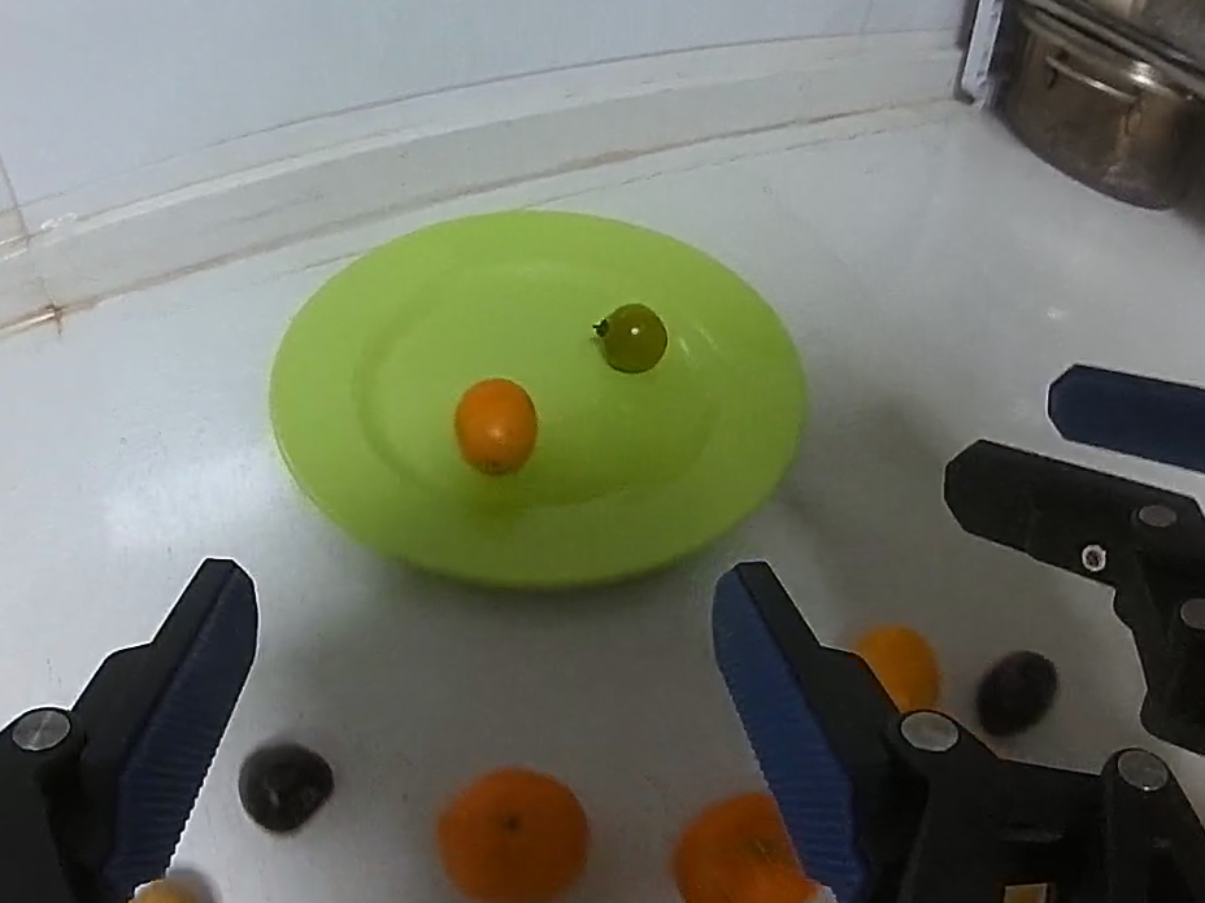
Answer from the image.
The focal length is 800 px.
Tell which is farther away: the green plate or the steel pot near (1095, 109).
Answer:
The steel pot.
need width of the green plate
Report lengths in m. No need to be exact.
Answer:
0.21m.
